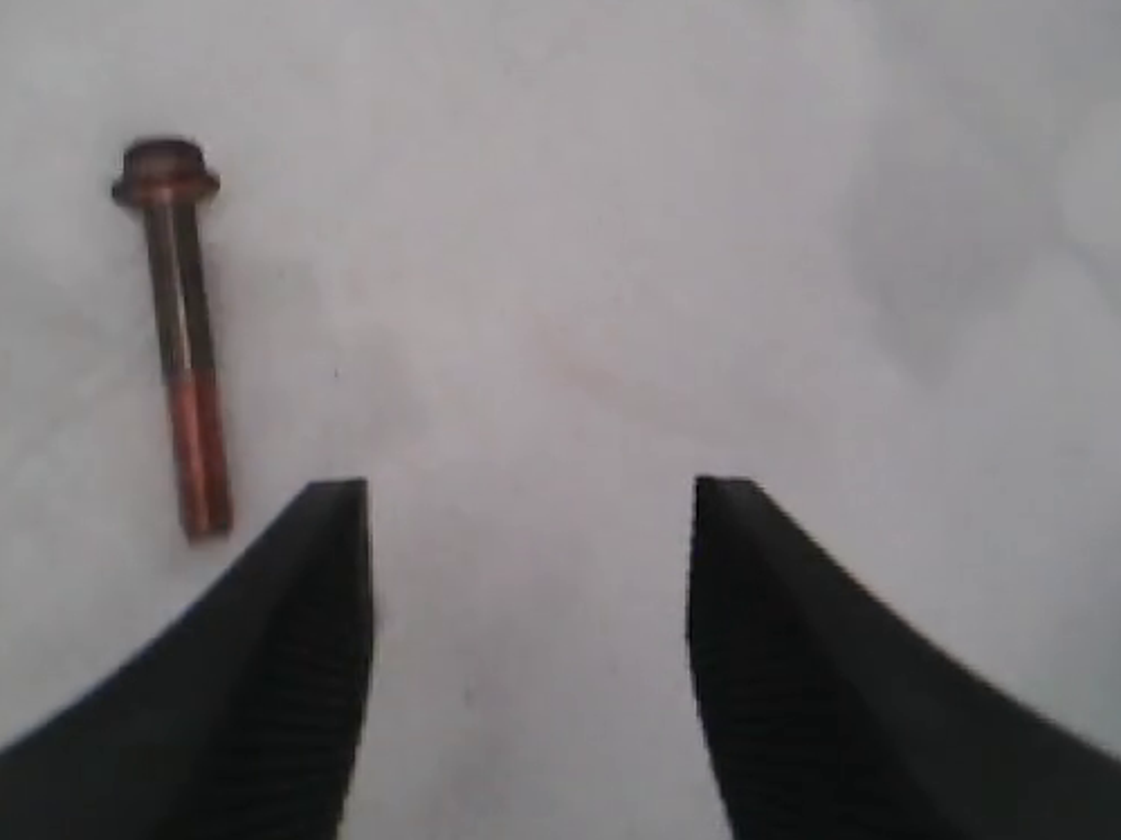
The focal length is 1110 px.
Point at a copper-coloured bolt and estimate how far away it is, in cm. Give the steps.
Location: (180, 326)
Endpoints: (163, 137), (180, 523)
Apparent span = √((180 − 163)² + (523 − 137)²) = 386 px
Physical span ≈ 6.5 cm
Depth = focal length × physical span / apparent span = 1110 × 6.5 / 386 = 18.7 cm
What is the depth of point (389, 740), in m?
0.19
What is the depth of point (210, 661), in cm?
8.1
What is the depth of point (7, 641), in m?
0.17
